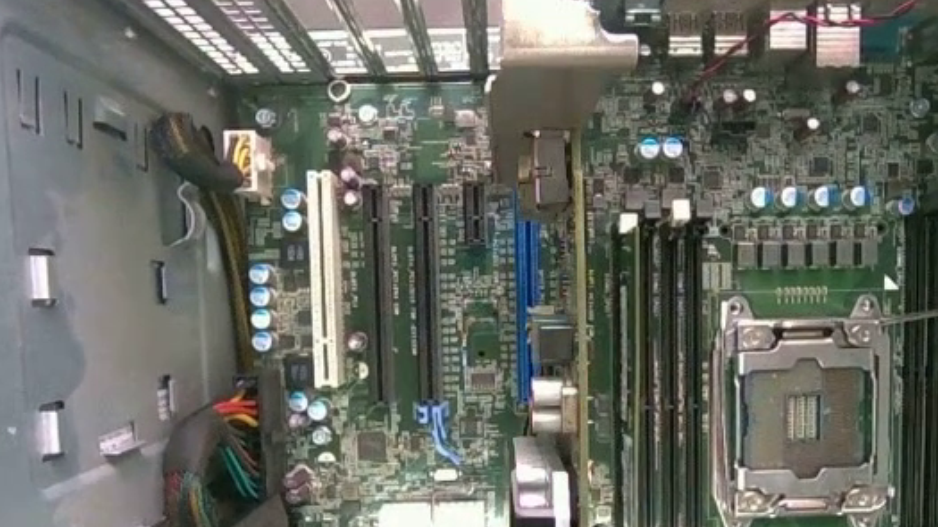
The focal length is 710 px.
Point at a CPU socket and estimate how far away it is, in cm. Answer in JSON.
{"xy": [801, 386], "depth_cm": 29.5}
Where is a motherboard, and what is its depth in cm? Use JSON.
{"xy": [795, 220], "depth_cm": 29.3}
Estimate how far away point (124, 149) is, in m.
0.212
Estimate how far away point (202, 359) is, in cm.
26.3
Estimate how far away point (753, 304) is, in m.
0.295
